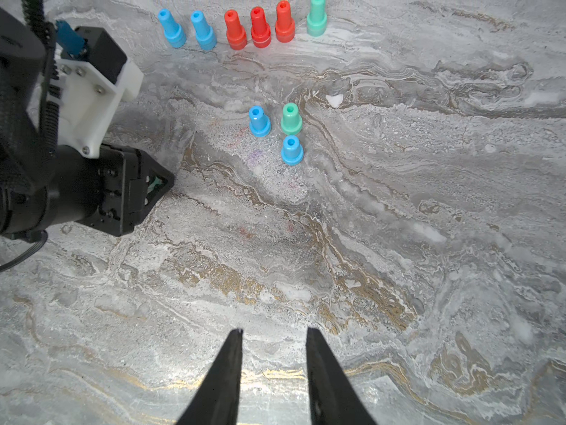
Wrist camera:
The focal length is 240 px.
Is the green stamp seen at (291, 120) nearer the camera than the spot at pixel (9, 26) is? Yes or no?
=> no
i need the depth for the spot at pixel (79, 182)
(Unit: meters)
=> Close to 0.185 meters.
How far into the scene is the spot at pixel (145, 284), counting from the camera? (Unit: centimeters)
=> Estimated at 27.3 centimeters.
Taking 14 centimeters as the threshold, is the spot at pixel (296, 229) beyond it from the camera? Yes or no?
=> yes
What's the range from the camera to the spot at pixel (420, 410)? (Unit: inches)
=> The depth is 9.0 inches.
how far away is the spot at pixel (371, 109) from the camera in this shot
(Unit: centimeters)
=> Somewhere near 29.0 centimeters.
